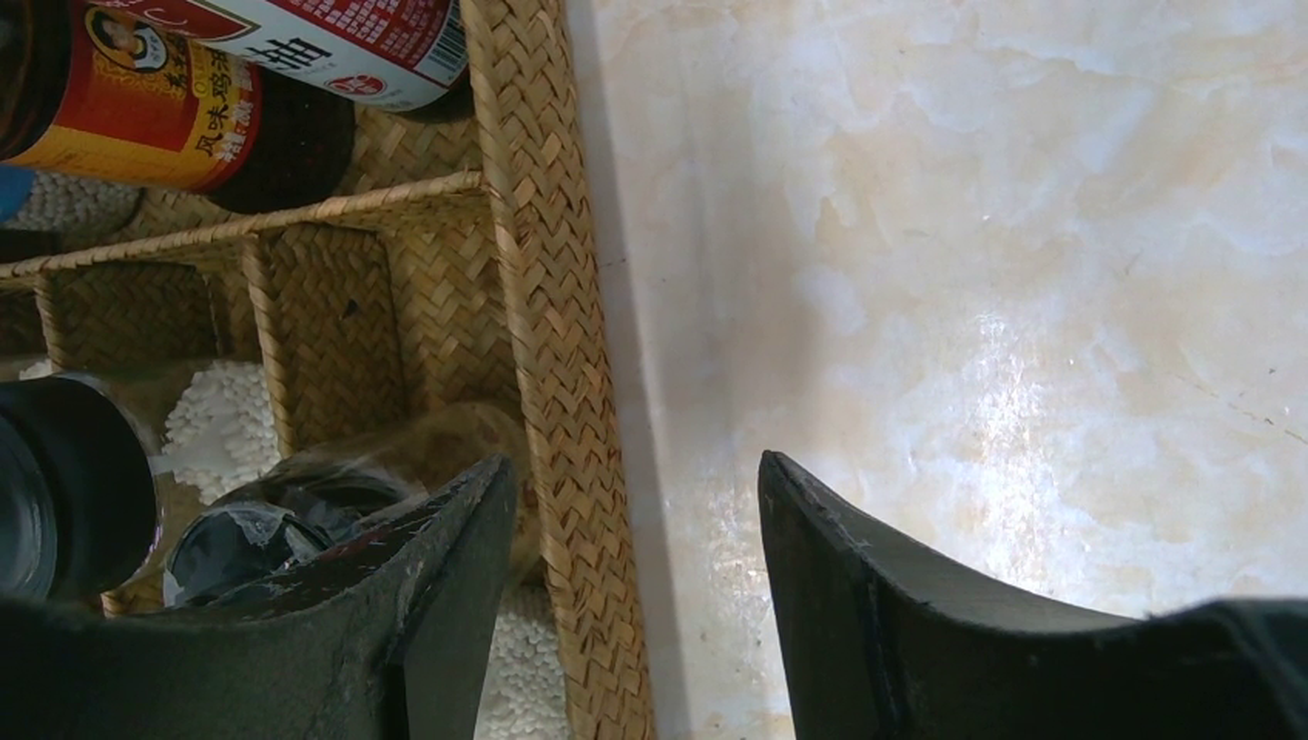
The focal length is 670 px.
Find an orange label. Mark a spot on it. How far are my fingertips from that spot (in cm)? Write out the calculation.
Where the fingertips would meet: at (636, 466), depth ~ 14.9 cm
Orange label: at (156, 119), depth ~ 17.4 cm
Forward = object depth - fingertip depth = 17.4 - 14.9 = 2.5 cm
Right of the fingertips ~ -12.8 cm
Down from the fingertips ~ -8.8 cm
Total distance = sqrt(forward**2 + right**2 + down**2) = sqrt(2.5**2 + (-12.8)**2 + (-8.8)**2) = 15.7 cm
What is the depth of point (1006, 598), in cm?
7.4
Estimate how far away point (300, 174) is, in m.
0.23
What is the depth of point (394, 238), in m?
0.24
